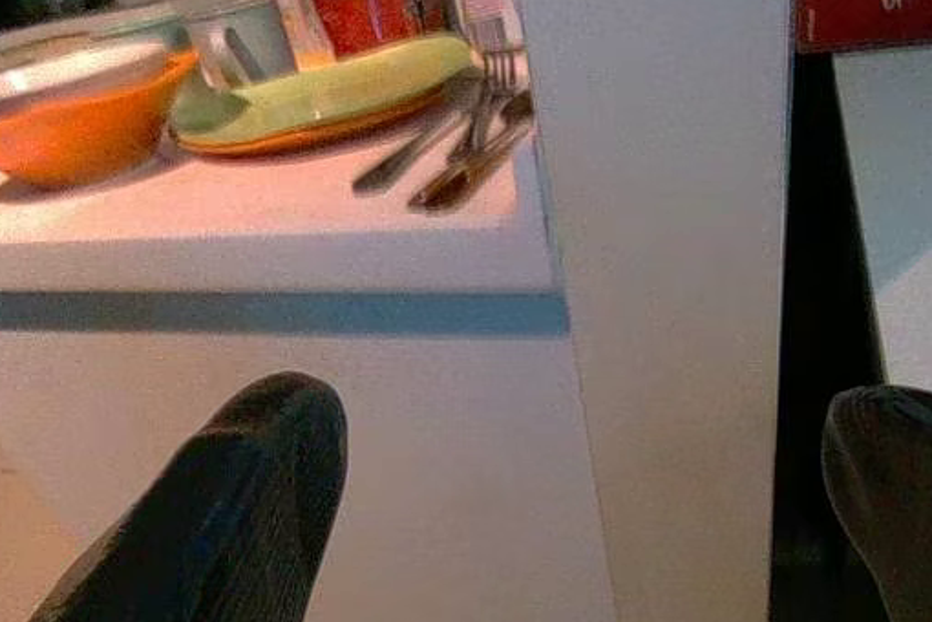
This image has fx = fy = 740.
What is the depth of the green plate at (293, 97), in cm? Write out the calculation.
Physical size ≈ 21.6 cm
Endpoints: (171, 117), (460, 70)
Size in pixels = sqrt((460 - 171)^2 + (117 - 70)^2) = 293 px
Depth = focal length * physical size / size in pixels = 740 * 21.6 / 293 = 54.6 cm
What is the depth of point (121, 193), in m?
0.46
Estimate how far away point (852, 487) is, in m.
0.10
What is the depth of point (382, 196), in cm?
37.0
